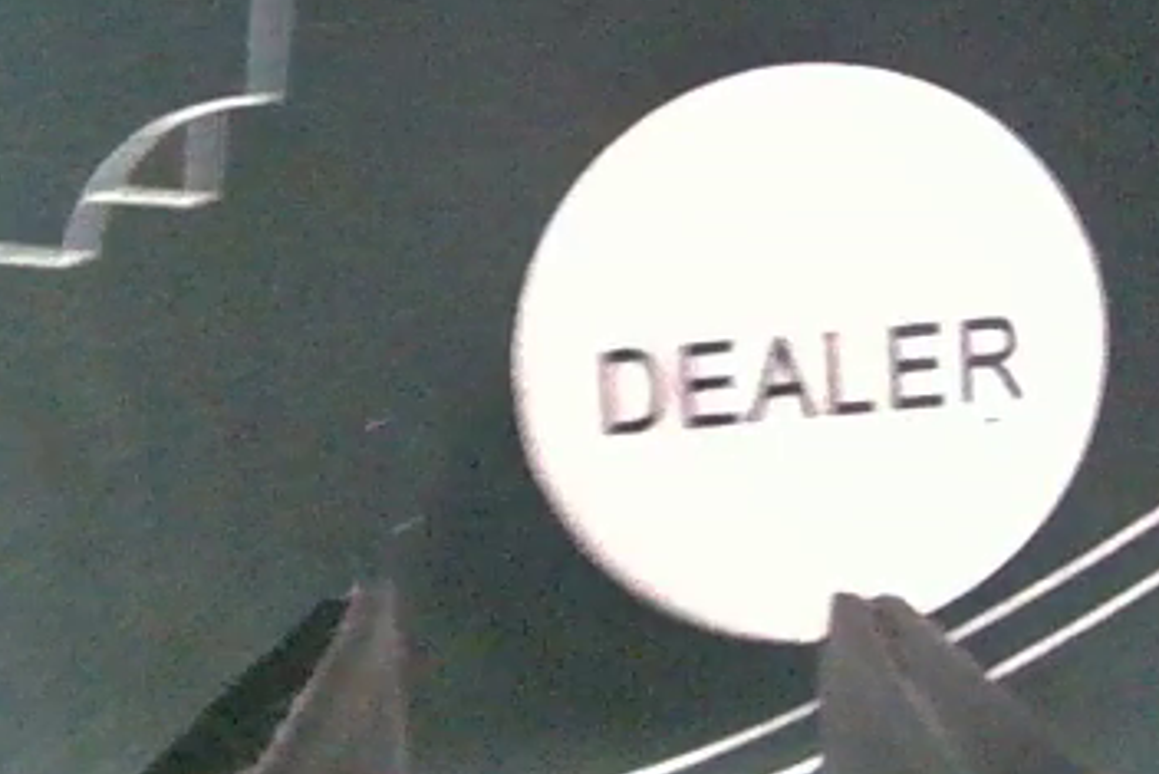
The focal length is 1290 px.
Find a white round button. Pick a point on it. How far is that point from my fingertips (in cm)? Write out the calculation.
Where the fingertips would meet: pixel (613, 663), depth ≈ 9.6 cm
White round button: pixel (811, 317), depth ≈ 10.5 cm
Forward = object depth − fingertip depth = 10.5 − 9.6 = 0.9 cm
Right of the fingertips ≈ 1.6 cm
Down from the fingertips ≈ -2.5 cm
Straight-line distance = √(forward² + right² + down²) = √(0.9² + 1.6² + (-2.5)²) = 3.1 cm
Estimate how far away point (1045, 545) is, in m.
0.11
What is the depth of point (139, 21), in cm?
10.2
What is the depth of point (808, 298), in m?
0.10
